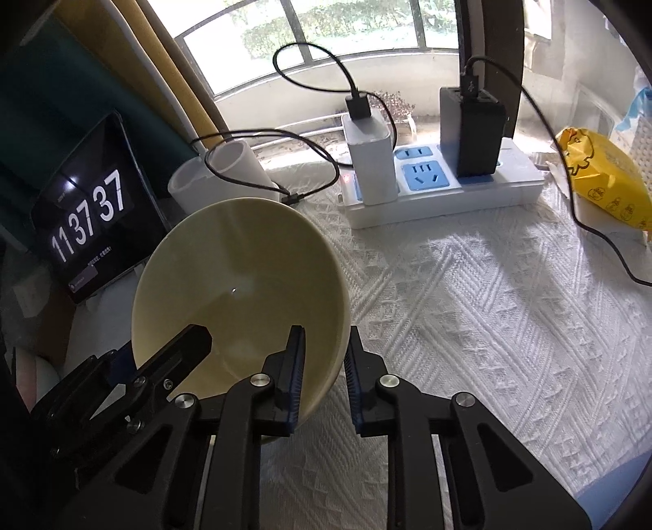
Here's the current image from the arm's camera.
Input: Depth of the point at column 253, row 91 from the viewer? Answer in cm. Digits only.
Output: 134.7
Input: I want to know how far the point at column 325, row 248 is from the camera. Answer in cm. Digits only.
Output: 10.7
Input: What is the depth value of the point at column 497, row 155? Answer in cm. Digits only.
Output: 14.2
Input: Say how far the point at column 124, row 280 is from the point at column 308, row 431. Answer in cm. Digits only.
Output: 28.8
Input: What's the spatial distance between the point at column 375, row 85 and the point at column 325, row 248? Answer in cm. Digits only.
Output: 162.6
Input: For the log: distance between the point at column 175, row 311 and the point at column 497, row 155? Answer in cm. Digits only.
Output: 25.1
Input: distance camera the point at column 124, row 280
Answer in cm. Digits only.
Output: 25.2
